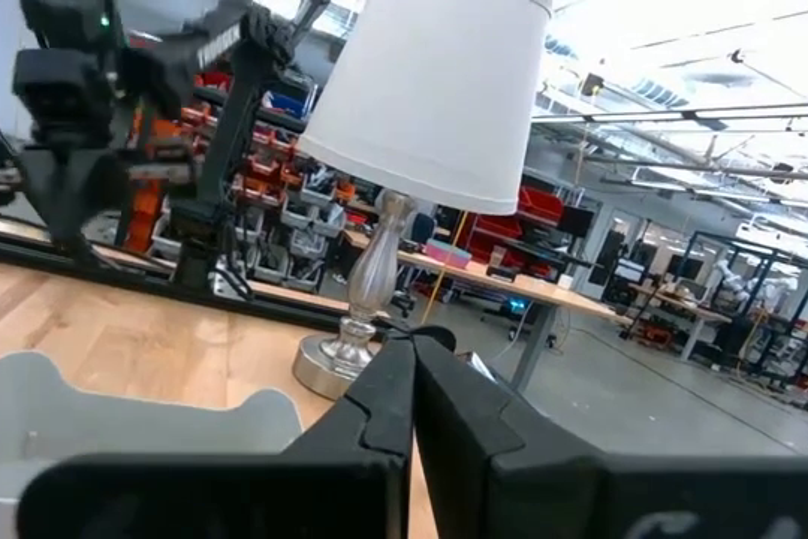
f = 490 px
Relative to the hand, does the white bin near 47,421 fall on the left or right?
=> left
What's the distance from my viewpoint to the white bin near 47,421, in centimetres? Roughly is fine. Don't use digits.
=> thirty-one centimetres
